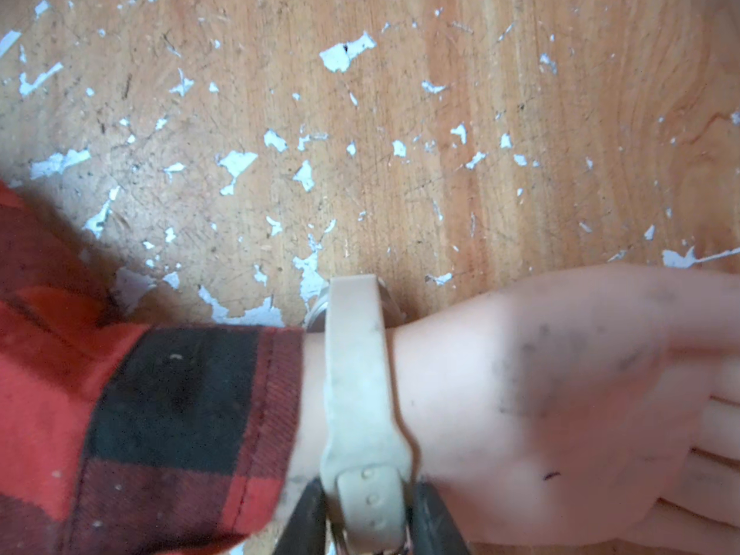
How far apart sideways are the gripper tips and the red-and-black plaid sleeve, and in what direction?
0.066 m to the left
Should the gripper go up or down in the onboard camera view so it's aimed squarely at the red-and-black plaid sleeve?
up
